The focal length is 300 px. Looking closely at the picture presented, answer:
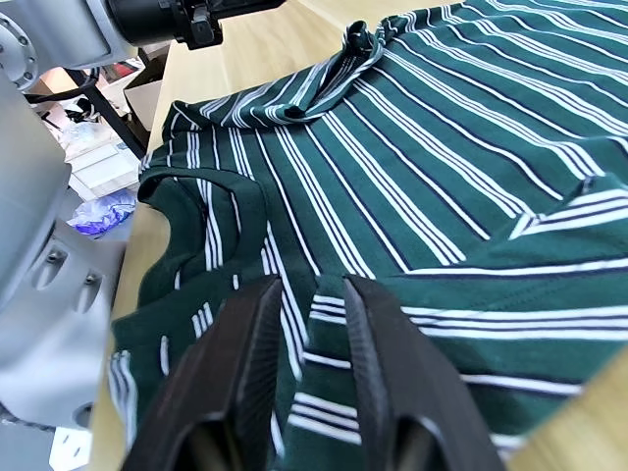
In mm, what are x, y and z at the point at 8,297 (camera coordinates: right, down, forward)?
(-122, 18, 117)

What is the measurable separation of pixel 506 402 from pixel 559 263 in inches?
2.15

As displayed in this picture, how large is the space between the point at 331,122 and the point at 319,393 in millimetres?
190

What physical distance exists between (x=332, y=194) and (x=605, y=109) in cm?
14.5

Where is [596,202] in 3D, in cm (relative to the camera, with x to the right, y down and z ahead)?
(10.8, -2.0, 11.4)

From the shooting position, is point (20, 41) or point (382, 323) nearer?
point (382, 323)

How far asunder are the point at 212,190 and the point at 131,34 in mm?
121

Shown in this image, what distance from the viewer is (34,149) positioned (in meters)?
0.14

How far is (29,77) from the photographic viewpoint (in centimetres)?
18.3

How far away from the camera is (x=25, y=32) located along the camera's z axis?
0.17 meters

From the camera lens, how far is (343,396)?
10.3 cm

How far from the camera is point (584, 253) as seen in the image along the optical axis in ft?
0.35

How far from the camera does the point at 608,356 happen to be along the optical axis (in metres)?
0.09

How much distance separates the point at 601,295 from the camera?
0.10 m

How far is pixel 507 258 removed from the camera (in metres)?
0.12

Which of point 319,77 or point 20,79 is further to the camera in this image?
point 319,77

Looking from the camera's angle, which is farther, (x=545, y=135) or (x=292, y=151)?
(x=292, y=151)
